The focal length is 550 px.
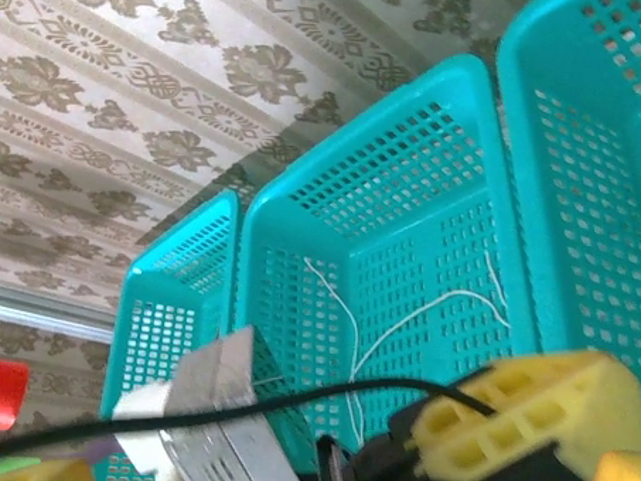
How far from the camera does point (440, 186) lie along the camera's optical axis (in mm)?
458

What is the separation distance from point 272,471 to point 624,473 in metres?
0.076

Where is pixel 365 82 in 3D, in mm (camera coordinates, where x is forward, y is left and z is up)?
(475, -39, 133)

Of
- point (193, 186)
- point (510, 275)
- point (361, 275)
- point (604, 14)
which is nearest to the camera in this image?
point (510, 275)

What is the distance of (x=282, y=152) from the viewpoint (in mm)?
560

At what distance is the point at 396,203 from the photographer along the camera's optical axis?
484mm

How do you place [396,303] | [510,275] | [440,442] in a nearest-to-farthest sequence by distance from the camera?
[440,442], [510,275], [396,303]

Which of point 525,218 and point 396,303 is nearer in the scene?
point 525,218

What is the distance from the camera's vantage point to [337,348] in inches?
19.70

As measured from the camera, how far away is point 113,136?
1.789 ft

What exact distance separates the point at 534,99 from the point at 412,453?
240mm

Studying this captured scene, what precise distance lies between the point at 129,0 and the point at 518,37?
273 mm

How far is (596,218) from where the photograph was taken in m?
0.306

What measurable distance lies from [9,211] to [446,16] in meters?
0.549

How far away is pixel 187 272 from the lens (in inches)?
27.83

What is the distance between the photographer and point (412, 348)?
1.471ft

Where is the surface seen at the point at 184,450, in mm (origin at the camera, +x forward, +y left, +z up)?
(121, 30, -47)

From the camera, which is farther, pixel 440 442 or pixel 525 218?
pixel 525 218

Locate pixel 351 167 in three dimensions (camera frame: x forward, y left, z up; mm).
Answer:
(460, -26, 60)

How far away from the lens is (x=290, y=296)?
0.500 metres

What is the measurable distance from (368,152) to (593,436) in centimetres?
33.2

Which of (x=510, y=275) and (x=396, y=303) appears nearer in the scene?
(x=510, y=275)

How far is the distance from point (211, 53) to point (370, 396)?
31.2cm
